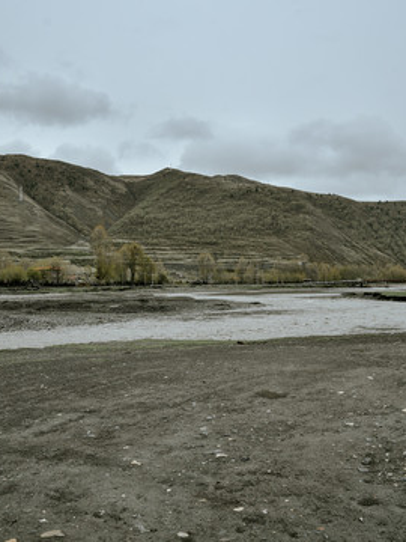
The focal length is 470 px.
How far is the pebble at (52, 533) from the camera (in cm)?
515.2
